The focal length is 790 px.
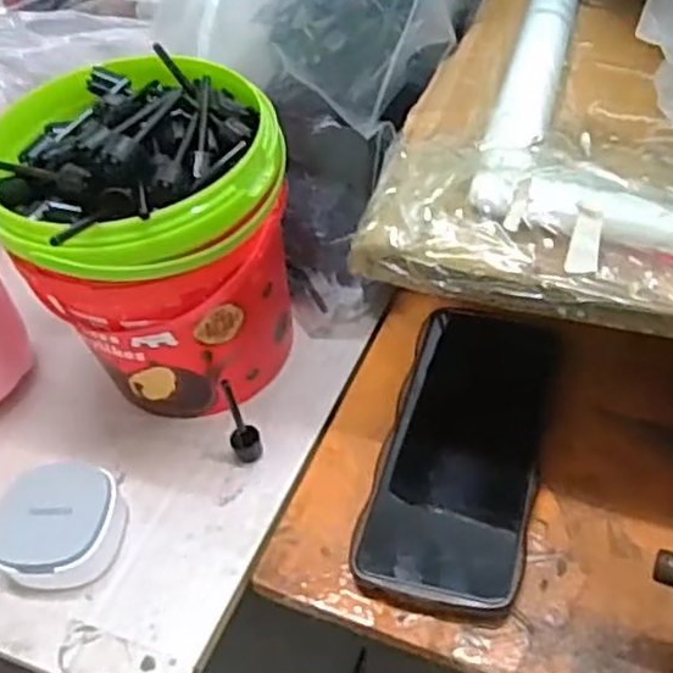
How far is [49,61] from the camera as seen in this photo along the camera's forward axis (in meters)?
0.455

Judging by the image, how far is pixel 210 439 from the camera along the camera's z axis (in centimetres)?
44.1

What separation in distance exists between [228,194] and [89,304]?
3.22 inches

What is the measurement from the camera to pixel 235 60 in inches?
18.56

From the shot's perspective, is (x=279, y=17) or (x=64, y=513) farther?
(x=279, y=17)

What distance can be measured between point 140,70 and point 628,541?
34.0 centimetres

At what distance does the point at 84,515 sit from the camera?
39.7cm

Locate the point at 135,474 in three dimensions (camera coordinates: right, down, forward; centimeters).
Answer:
(-10.3, 7.1, 43.6)

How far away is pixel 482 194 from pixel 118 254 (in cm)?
15.2

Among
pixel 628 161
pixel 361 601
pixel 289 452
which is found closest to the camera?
pixel 628 161

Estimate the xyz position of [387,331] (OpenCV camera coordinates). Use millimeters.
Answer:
(31, -4, 472)

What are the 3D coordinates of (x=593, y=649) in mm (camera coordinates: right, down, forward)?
(114, 138, 349)

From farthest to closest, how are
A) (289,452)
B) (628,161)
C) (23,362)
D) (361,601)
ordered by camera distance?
(23,362) > (289,452) > (361,601) > (628,161)

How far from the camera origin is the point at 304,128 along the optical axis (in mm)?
456

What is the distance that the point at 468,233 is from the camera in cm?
32.6

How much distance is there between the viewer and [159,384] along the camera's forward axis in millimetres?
426

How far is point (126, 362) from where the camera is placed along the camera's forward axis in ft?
1.360

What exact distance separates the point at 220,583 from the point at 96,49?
0.306 metres

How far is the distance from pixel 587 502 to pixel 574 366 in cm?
7.9

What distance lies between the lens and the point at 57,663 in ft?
1.253

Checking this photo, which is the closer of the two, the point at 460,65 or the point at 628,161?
the point at 628,161

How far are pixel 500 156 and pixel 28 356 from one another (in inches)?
11.89

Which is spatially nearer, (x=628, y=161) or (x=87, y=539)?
(x=628, y=161)
